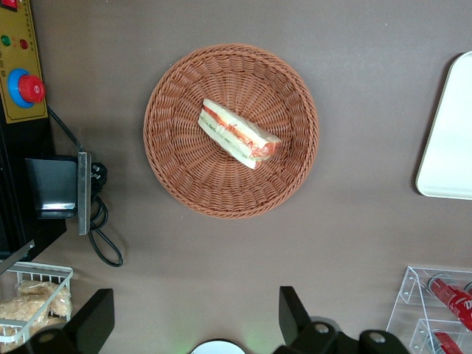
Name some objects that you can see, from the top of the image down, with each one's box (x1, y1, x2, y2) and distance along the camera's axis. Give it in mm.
black yellow control box: [0, 0, 47, 124], 433 mm
round wicker basket: [144, 44, 319, 218], 493 mm
white tray: [416, 52, 472, 199], 554 mm
wrapped sandwich: [198, 99, 281, 169], 419 mm
white wire basket: [0, 262, 73, 344], 514 mm
clear acrylic bin: [386, 266, 472, 354], 665 mm
red soda can: [428, 274, 472, 330], 560 mm
packaged bread: [18, 280, 72, 316], 598 mm
packaged bread: [0, 294, 49, 322], 554 mm
packaged bread: [30, 316, 67, 336], 604 mm

